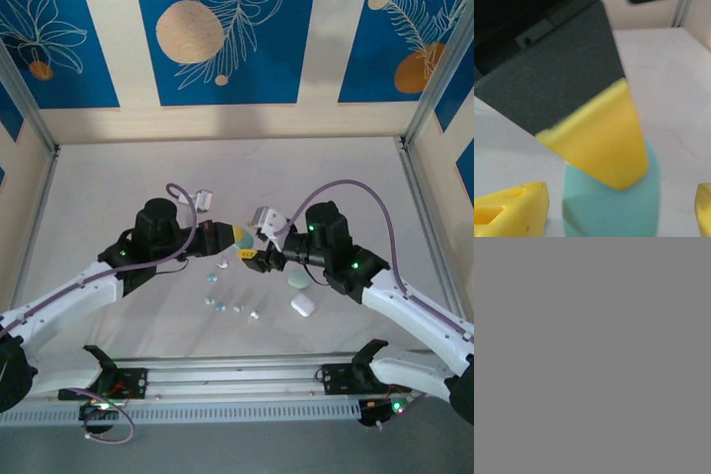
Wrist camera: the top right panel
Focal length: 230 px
Can you tell me which is farther away, the spot at (504, 91) or the spot at (638, 84)? the spot at (638, 84)
Can you tell me which is farther away, the spot at (591, 233) or the spot at (665, 35)? the spot at (665, 35)
Straight-line distance, the spot at (665, 35) to the blue case seen at (609, 220), in meters? approximately 0.736 metres
What's the camera depth reading for the blue case seen at (609, 220), in meters? approximately 0.087 metres
Along the viewing direction, how far away is the spot at (637, 154), in meters? approximately 0.080 metres
